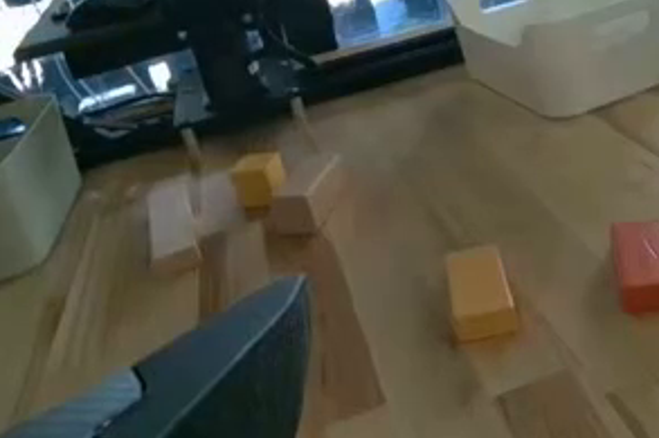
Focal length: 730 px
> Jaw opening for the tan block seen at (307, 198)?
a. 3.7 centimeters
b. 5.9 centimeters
a
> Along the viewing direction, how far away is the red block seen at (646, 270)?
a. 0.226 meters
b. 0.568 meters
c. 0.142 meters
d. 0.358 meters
d
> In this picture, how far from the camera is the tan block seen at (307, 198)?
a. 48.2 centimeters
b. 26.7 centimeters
a
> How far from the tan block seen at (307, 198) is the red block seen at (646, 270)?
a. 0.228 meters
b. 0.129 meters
a
